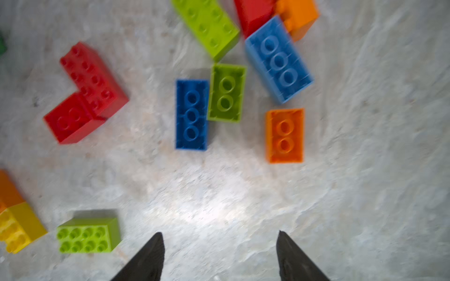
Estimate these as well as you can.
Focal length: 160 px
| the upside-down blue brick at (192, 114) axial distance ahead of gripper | 95 mm. |
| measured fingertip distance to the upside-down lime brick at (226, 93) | 116 mm. |
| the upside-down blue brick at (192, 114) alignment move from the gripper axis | Left 28 mm, up 45 mm. |
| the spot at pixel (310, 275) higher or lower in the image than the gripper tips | Lower. |
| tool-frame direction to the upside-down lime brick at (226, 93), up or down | Up. |
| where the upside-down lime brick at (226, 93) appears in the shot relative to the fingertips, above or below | Above. |
